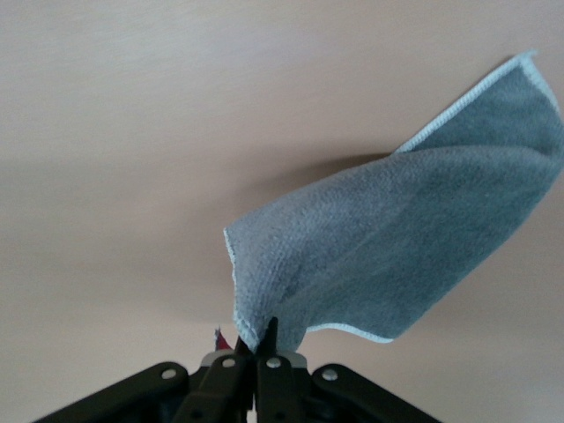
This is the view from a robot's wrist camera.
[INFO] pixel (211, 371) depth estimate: 4.4 in.
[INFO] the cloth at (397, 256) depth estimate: 9.3 in.
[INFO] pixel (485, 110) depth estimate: 8.8 in.
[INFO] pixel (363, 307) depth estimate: 10.0 in.
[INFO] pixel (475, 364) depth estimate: 11.4 in.
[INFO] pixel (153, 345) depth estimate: 11.6 in.
